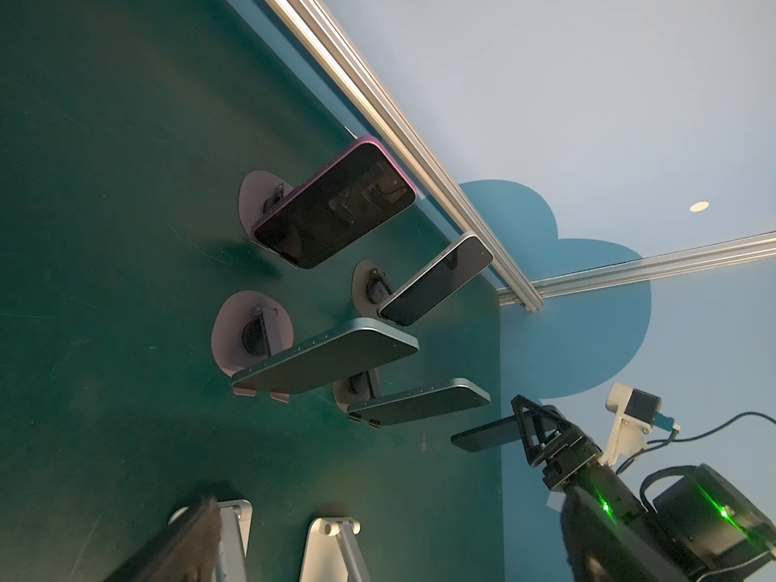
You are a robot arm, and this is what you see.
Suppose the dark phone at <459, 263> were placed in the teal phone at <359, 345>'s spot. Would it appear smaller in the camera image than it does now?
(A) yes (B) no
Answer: B
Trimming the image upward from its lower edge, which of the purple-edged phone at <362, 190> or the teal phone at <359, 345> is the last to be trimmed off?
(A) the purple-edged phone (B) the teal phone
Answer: A
